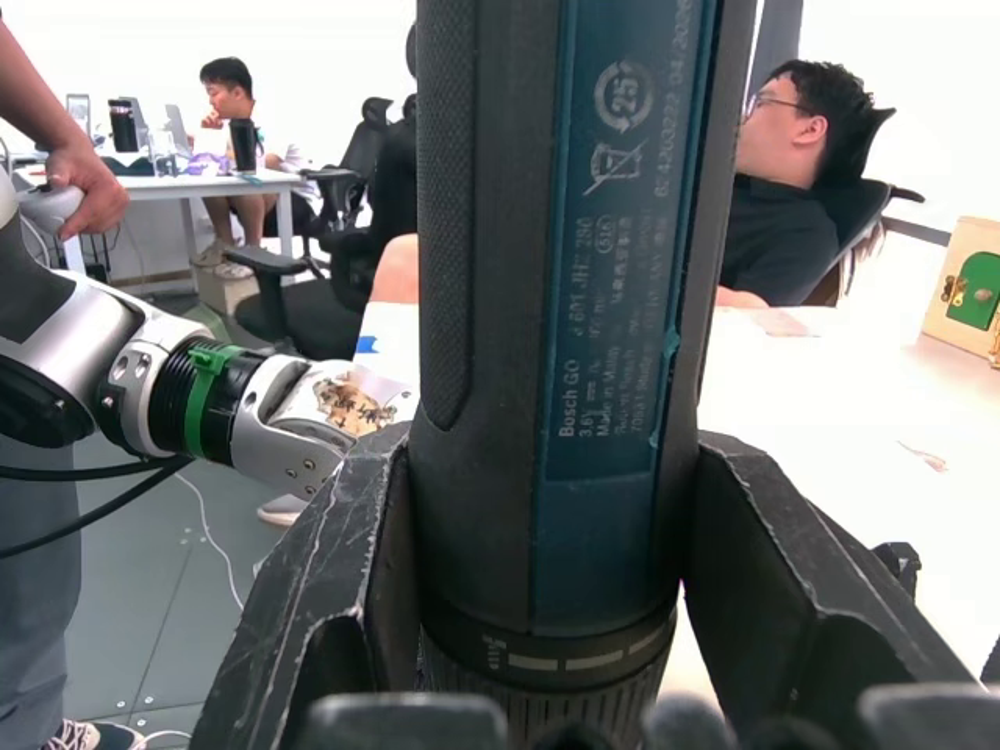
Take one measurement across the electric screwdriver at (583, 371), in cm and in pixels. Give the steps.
Actual span ~ 3.1 cm
Edge pixels: (422, 369), (698, 374)
Apparent span = sqrt((698 - 422)**2 + (374 - 369)**2) = 276 px
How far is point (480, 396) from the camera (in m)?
0.067
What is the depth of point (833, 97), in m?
1.093
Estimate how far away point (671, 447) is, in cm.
7.2
